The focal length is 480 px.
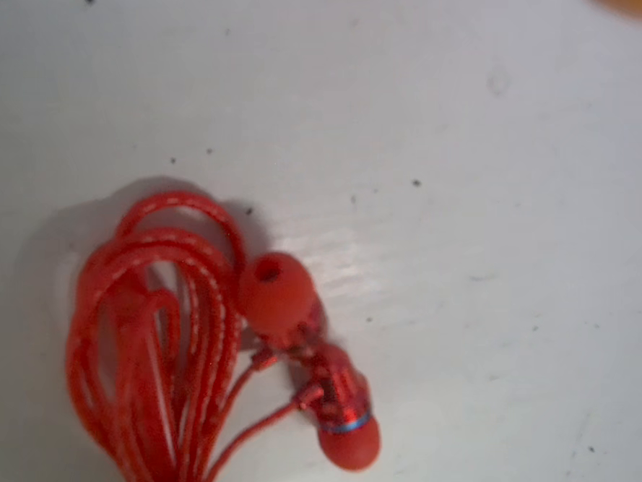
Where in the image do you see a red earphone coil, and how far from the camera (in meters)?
(152, 349), 0.074 meters

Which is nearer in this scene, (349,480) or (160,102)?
(160,102)

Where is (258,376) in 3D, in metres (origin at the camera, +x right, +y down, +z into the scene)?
(-0.013, 0.024, 0.092)

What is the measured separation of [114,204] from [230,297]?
2.4 centimetres

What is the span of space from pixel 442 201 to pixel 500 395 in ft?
0.160

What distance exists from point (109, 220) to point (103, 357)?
2.3cm

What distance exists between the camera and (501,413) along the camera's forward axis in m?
0.123

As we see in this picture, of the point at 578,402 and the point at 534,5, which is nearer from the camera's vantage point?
the point at 534,5

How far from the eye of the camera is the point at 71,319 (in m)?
0.072

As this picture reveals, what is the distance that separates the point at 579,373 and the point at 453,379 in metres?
0.032

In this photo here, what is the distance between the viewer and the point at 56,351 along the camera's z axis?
7.3cm

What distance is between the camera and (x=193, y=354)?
0.080 meters

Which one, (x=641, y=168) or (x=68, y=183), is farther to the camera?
(x=641, y=168)

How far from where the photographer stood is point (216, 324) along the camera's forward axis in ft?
0.261

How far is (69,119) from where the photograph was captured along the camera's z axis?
0.206 feet

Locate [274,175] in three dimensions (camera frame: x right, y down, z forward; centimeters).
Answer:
(-0.8, -1.0, 8.0)

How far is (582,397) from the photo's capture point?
0.132 m

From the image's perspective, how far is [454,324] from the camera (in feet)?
0.352
